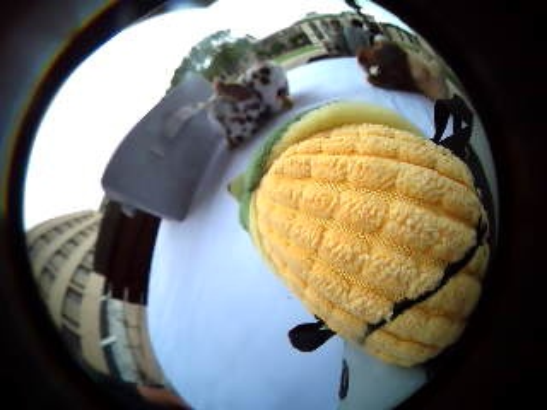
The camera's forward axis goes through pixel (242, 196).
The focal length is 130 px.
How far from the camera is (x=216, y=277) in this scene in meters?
0.112

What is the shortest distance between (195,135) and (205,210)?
149mm

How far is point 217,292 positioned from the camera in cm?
10.3

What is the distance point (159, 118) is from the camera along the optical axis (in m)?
0.178

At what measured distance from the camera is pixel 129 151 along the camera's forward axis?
14.9 cm

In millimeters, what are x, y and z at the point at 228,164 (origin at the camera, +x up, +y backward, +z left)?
(44, -184, 21)

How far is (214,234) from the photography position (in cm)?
13.8

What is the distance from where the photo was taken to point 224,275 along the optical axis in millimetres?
107

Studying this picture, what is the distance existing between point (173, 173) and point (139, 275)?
111.0 centimetres

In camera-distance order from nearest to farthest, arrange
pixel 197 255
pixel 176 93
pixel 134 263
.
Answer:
pixel 197 255
pixel 176 93
pixel 134 263

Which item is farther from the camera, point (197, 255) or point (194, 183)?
point (194, 183)

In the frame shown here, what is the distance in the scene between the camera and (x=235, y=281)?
9.8 cm

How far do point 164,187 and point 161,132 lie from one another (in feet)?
0.303

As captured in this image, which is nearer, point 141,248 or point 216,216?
point 216,216

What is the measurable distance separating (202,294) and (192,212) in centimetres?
11.5

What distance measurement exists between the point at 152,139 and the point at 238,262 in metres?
0.212

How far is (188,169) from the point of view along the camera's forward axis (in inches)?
8.42

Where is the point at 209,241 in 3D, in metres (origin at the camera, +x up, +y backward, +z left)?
(-0.050, -0.139, 0.037)

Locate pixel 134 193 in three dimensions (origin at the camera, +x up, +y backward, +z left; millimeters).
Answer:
(3, -155, 156)

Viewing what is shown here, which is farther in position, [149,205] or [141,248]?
[141,248]

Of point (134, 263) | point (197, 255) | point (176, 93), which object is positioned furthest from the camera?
point (134, 263)

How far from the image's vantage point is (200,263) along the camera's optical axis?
13.3 cm
